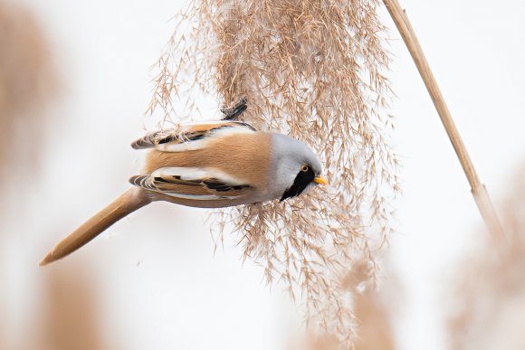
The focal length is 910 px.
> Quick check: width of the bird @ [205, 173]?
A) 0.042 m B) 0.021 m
A
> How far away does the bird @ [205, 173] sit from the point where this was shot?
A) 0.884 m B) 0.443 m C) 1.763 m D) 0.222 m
B
